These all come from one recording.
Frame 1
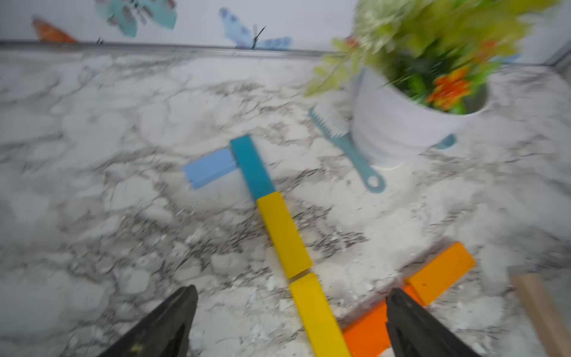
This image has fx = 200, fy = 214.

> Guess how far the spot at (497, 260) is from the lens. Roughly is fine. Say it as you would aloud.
twenty-five centimetres
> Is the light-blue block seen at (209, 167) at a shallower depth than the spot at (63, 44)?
yes
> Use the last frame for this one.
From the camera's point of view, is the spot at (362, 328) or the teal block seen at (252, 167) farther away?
the teal block seen at (252, 167)
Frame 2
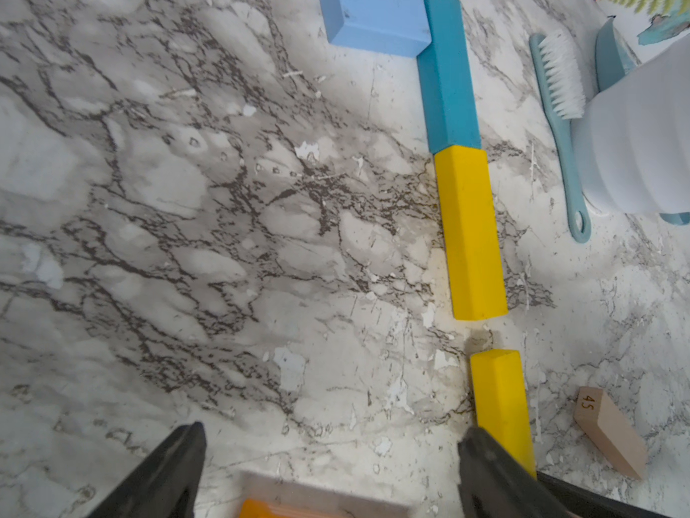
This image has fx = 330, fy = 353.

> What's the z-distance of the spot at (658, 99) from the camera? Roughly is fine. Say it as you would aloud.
twenty-three centimetres
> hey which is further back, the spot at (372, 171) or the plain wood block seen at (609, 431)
the plain wood block seen at (609, 431)
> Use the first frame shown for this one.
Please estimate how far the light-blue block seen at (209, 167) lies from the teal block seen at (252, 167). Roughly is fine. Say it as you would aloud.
five centimetres
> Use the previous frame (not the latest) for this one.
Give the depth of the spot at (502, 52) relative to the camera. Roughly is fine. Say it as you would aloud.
seventeen centimetres
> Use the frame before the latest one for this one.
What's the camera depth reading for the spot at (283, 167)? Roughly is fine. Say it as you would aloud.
twenty-eight centimetres
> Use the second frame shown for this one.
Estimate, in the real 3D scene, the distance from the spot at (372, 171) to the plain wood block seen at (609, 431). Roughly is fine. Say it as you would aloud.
twenty-four centimetres
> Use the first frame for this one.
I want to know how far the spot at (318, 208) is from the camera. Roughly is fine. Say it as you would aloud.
twenty-six centimetres
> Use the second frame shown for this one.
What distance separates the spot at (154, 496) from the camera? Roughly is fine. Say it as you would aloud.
seven centimetres
